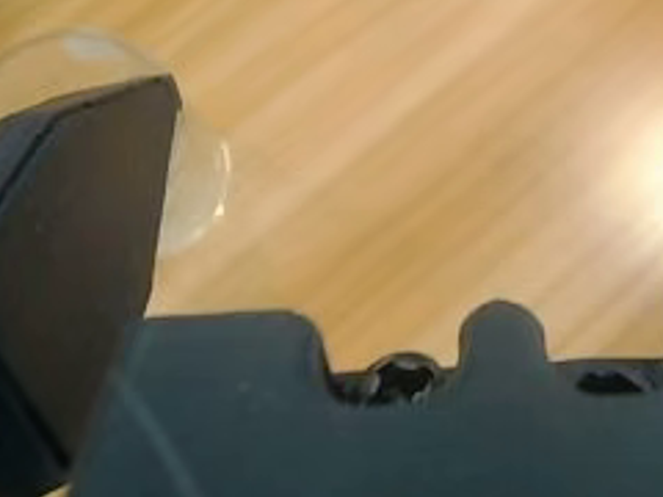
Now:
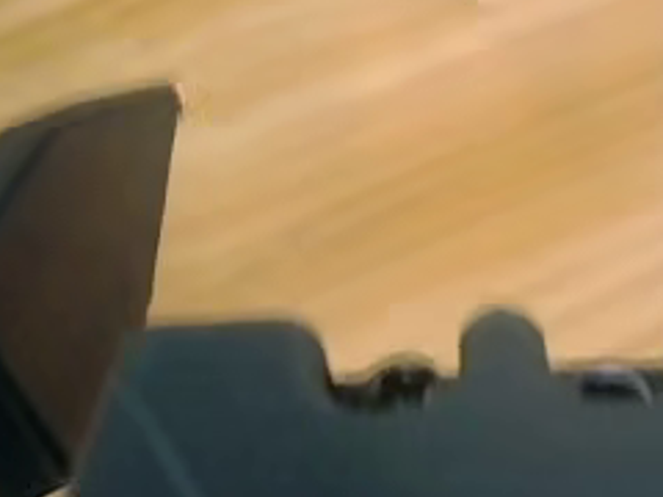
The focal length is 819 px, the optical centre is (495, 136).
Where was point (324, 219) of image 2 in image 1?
out of view
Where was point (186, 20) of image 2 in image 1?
out of view
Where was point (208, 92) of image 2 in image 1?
out of view
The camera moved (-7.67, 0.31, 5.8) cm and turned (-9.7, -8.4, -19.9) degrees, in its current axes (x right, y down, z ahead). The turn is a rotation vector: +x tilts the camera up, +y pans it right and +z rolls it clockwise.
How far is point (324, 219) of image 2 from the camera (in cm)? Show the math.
In image 1: out of view, so can't triangulate
Depth by eye ≈ 29.2 cm
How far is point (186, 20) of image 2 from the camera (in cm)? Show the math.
In image 1: out of view, so can't triangulate
Depth by eye ≈ 29.5 cm
